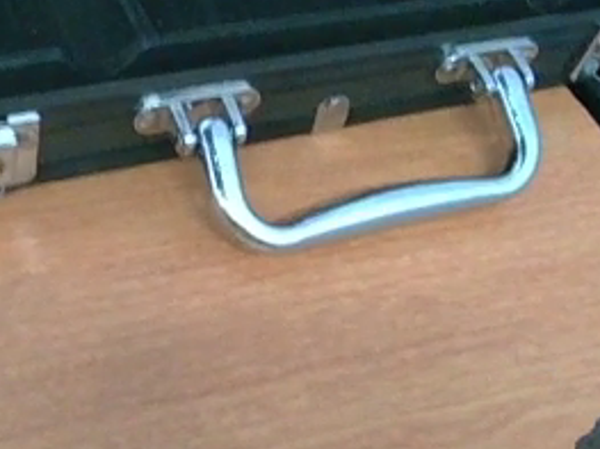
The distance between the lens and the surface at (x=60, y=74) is 0.213 meters.
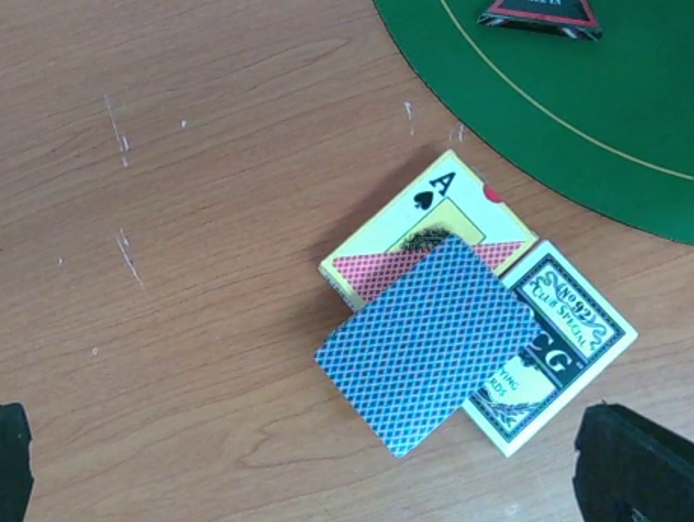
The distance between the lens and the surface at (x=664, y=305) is 0.326 meters.
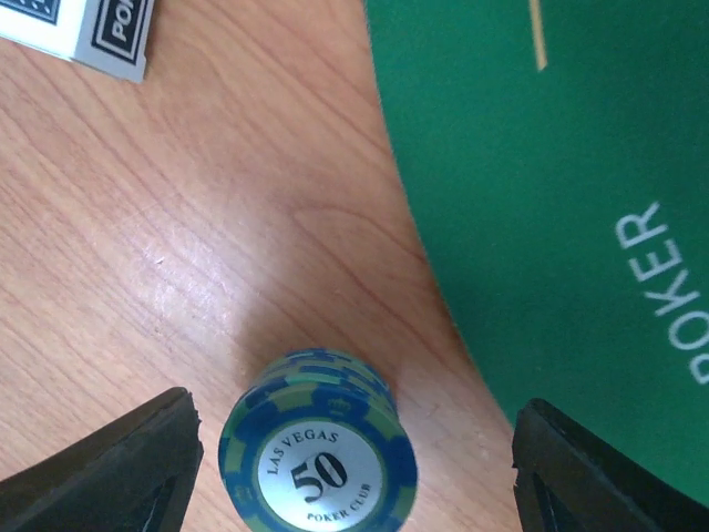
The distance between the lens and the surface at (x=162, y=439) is 0.080 meters.
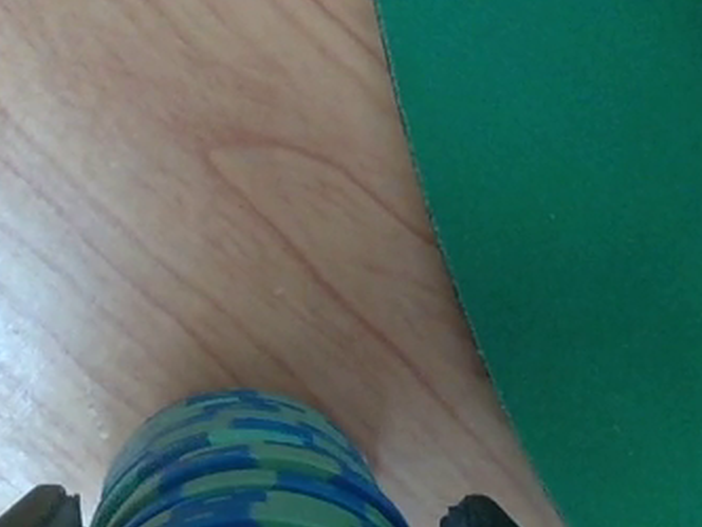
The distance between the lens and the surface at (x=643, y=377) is 0.125 meters.
